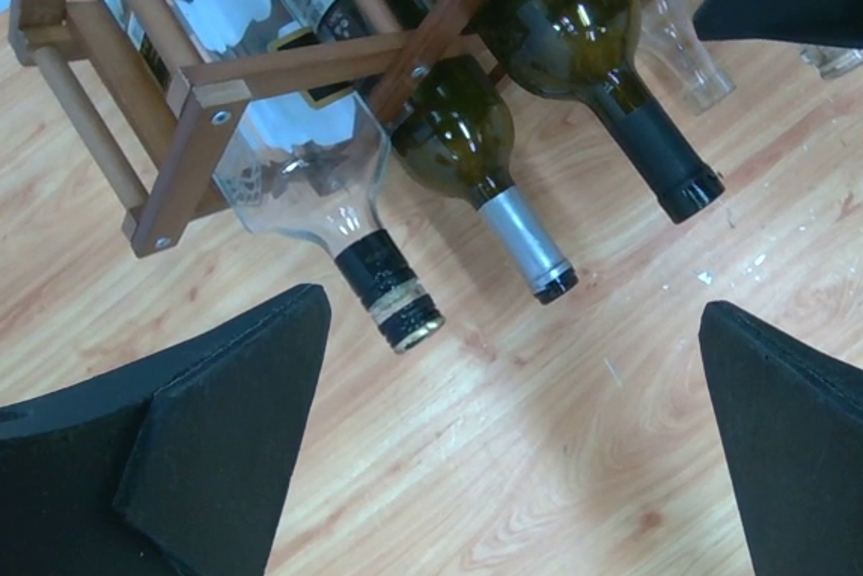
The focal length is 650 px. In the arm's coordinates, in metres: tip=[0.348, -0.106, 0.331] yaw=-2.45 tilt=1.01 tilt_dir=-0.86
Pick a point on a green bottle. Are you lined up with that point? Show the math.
Green bottle: at (558, 17)
Where the gripper would land, going straight down: (533, 315)
Offset right in the image ~ 0.013 m
Offset up in the image ~ 0.133 m
Image right, in the arm's axes = (cos(yaw), sin(yaw)) = (cos(-2.45), sin(-2.45)) = (-0.770, -0.638)
Image up, in the arm's axes = (-sin(yaw), cos(yaw)) = (0.638, -0.770)
Move = offset right * image right + offset up * image up = 0.013 * (-0.770, -0.638) + 0.133 * (0.638, -0.770) = (0.075, -0.111) m
Goal = tip + move = (0.348, -0.106) + (0.075, -0.111) = (0.423, -0.217) m
Length of the move = sqrt(0.075**2 + (-0.111)**2) = 0.134 m
Lined up (within 0.02 m)? 0.134 >= 0.02, so no
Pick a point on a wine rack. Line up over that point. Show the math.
Wine rack: at (65, 30)
Where the gripper would land, going straight down: (533, 315)
Offset right in the image ~ -0.232 m
Offset up in the image ~ 0.136 m
Image right, in the arm's axes = (cos(yaw), sin(yaw)) = (cos(-2.45), sin(-2.45)) = (-0.770, -0.638)
Image up, in the arm's axes = (-sin(yaw), cos(yaw)) = (0.638, -0.770)
Move = offset right * image right + offset up * image up = -0.232 * (-0.770, -0.638) + 0.136 * (0.638, -0.770) = (0.265, 0.043) m
Goal = tip + move = (0.348, -0.106) + (0.265, 0.043) = (0.613, -0.063) m
Length of the move = sqrt(0.265**2 + 0.043**2) = 0.268 m
Already lined up (within 0.02 m)? 0.268 >= 0.02, so no
